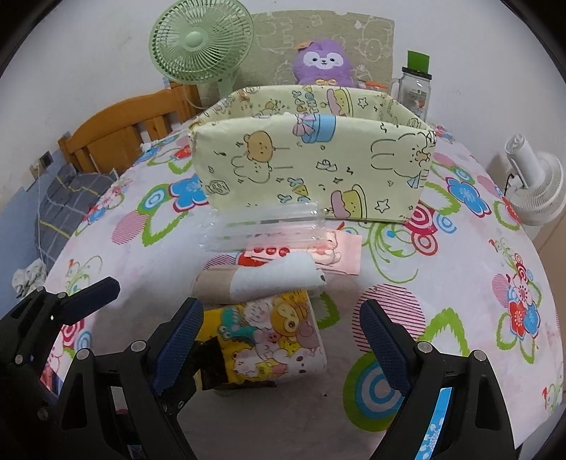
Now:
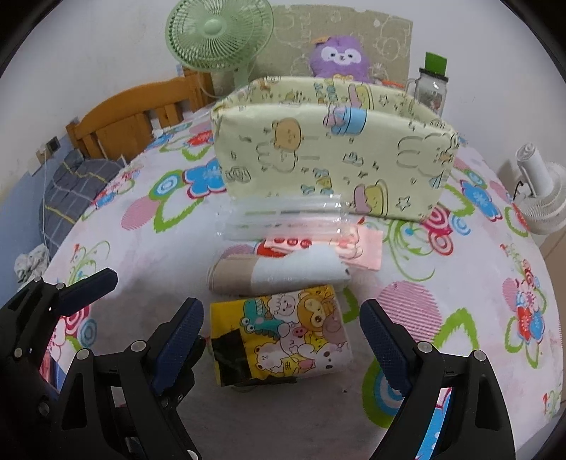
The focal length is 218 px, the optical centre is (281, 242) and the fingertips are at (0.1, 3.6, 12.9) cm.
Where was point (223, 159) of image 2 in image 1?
[202, 173]
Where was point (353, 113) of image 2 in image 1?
[323, 121]
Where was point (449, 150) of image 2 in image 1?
[425, 149]
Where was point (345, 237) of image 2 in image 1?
[323, 243]
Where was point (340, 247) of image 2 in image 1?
[318, 254]
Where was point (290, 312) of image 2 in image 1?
[263, 318]
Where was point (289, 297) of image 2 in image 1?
[263, 304]
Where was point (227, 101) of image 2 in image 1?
[203, 116]
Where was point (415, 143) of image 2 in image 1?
[388, 145]
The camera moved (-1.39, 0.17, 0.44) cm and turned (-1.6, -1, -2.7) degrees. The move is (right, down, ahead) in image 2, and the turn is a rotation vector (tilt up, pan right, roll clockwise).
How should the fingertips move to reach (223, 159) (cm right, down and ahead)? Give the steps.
Match in image 1: (202, 173)
Lens distortion: too large to triangulate
Depth ≈ 16.6 cm
Right of the camera ≈ -4.8 cm
Down from the camera ≈ -6.8 cm
From the fingertips = (right, down, depth) - fingertips = (-4.8, -6.8, 16.6) - (0.1, 3.6, 12.9) = (-4.9, -10.4, 3.7) cm
Is that point where the fingertips would close? no
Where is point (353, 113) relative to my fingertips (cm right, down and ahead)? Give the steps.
Match in image 1: (323, 121)
Lens distortion: too large to triangulate
Depth ≈ 11.8 cm
Right of the camera ≈ 4.7 cm
Down from the camera ≈ -8.3 cm
From the fingertips = (right, down, depth) - fingertips = (4.7, -8.3, 11.8) - (0.1, 3.6, 12.9) = (4.6, -11.9, -1.1) cm
Is that point where the fingertips would close? no
